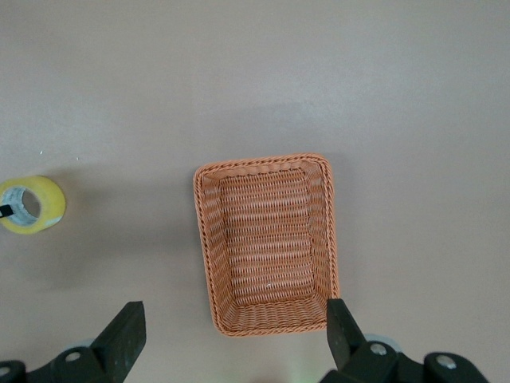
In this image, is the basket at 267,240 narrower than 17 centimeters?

No

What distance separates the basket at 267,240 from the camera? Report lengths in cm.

61.9

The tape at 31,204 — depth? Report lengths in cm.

62.6

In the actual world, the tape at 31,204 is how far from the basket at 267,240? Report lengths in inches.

19.2

